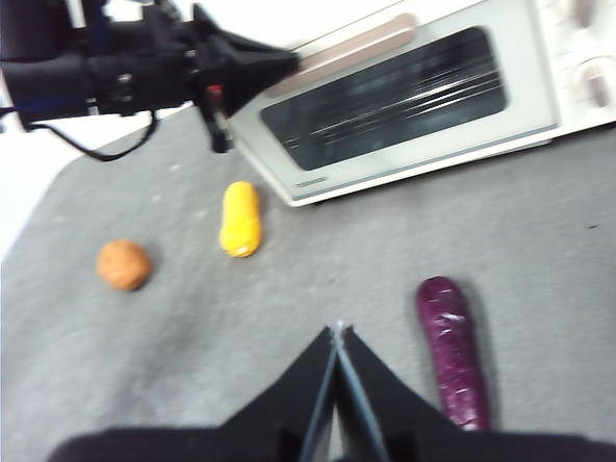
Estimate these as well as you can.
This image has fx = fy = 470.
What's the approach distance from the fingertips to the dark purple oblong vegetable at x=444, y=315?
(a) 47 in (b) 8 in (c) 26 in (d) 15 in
(b) 8 in
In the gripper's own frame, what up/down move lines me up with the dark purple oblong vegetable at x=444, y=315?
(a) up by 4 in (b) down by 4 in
(b) down by 4 in
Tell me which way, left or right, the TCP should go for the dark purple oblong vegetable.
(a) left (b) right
(b) right
